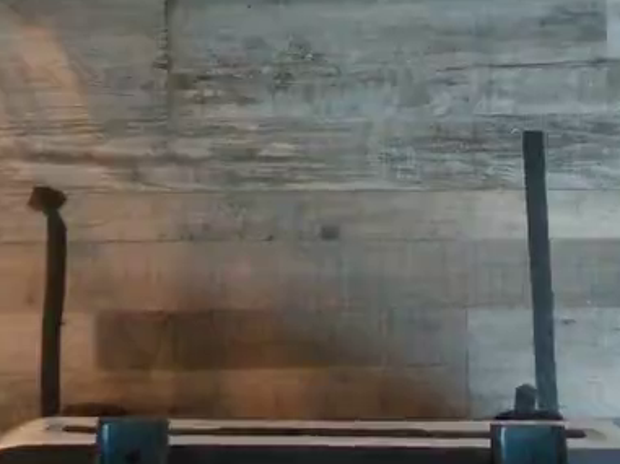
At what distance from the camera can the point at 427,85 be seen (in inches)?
37.02

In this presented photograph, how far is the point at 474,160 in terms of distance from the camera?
3.084ft

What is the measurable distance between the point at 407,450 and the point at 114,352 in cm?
40.3

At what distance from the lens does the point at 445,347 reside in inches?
36.81

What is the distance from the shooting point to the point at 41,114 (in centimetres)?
92.7

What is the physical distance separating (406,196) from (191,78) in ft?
0.769

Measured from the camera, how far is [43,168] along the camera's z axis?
92.6cm

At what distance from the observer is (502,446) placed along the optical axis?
58.8 cm

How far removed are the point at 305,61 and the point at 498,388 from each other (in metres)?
0.359

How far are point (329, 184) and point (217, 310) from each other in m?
0.160

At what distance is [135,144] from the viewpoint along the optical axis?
92.9 cm

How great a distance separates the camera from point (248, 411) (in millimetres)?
927

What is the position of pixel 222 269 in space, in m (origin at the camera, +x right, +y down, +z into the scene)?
(-0.084, 0.036, 0.930)

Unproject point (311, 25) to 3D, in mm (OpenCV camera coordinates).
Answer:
(2, -199, 938)

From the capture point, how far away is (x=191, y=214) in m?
0.930

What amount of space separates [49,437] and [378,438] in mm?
204

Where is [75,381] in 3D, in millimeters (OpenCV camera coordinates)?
(-221, 141, 923)

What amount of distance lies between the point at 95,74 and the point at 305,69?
0.663ft
